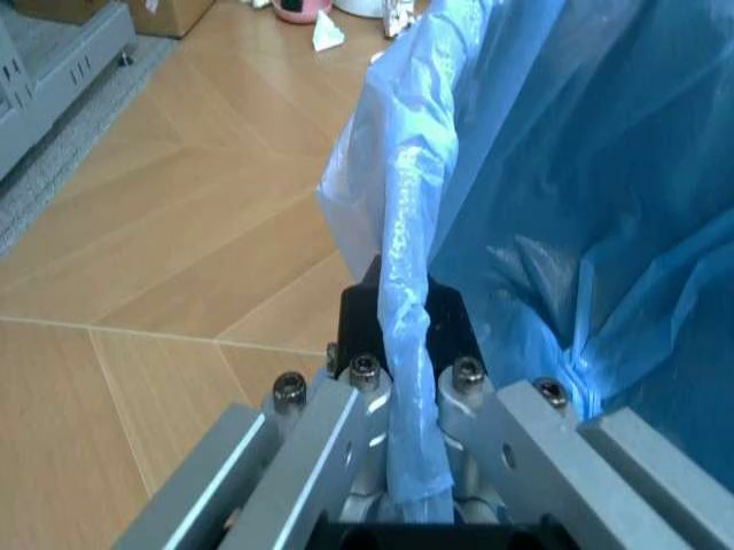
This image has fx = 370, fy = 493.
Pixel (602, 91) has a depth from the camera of 16.7 centimeters.
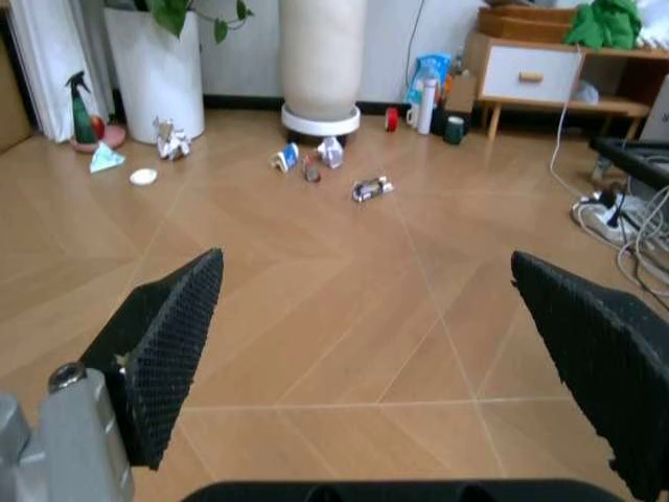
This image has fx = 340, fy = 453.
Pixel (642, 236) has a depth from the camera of 110.8 centimeters.
